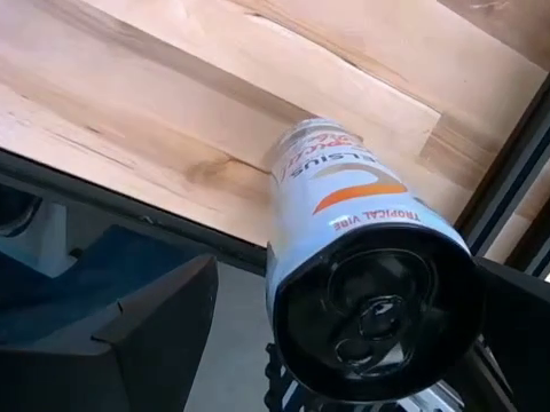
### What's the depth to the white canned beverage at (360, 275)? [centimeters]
Its depth is about 9.5 centimeters.

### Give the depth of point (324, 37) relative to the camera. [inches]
Close to 8.3 inches.

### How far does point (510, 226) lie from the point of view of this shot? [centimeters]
That's 25.2 centimeters.

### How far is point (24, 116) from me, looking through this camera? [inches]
Around 9.0 inches.

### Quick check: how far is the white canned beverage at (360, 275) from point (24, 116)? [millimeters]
I get 223 millimeters.

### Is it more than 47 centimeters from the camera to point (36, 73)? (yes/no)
no

